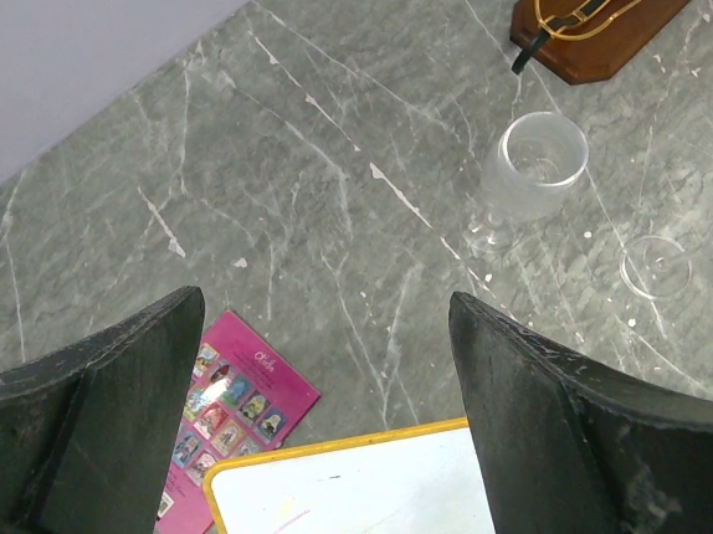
Which side of the fingers is the whiteboard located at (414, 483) on, and how far over? Use meters. right 0.060 metres
Which way is the pink booklet from the fingertips, left or right, and how far? Use meters. left 0.083 metres
How far forward is the whiteboard, measured from the fingertips along where the gripper points? Use meters. 0.009 metres
